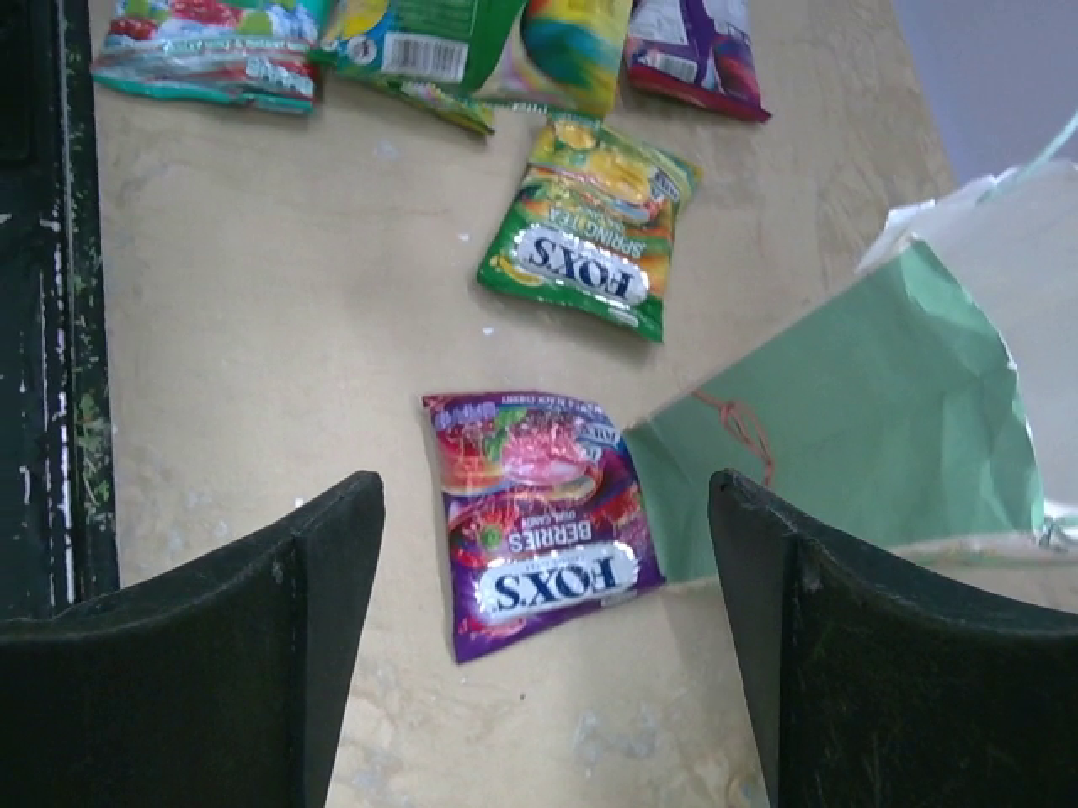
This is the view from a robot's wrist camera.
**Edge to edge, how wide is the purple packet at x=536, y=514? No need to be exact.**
About 12 centimeters, judging by the image.

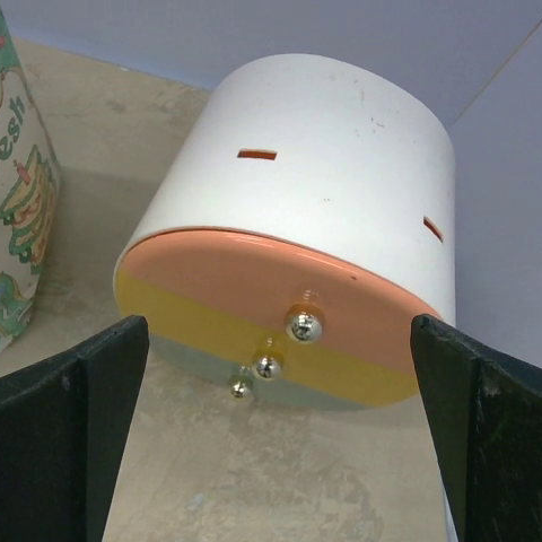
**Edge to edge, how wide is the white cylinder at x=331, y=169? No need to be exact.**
About 19 centimeters, judging by the image.

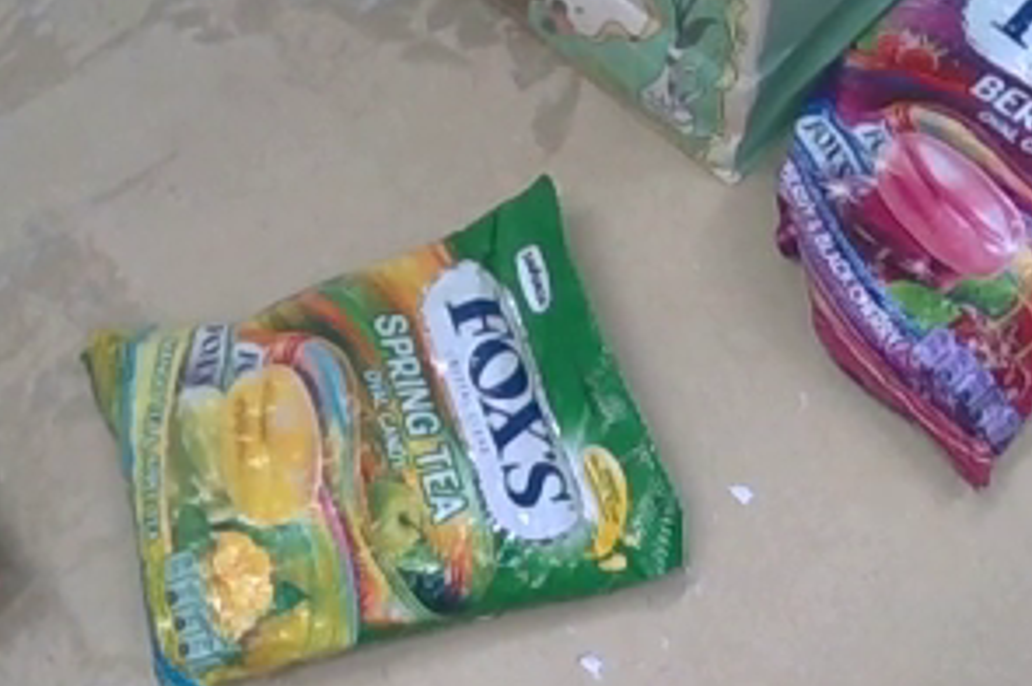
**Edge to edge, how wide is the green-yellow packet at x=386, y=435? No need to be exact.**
About 15 centimeters, judging by the image.

